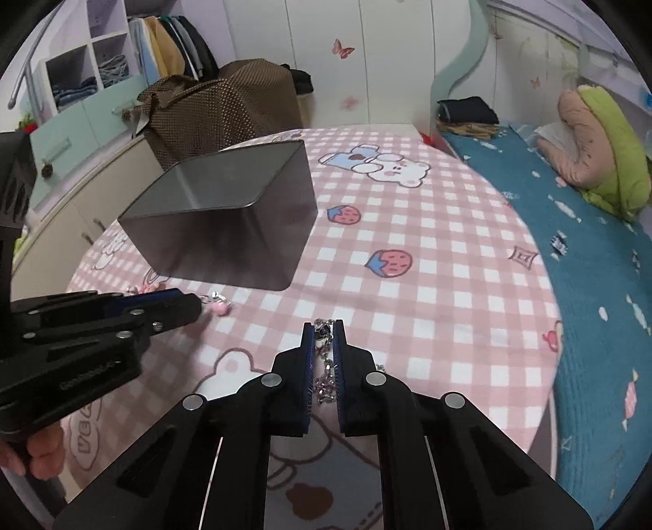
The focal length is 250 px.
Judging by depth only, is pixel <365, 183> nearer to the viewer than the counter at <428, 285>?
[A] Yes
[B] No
B
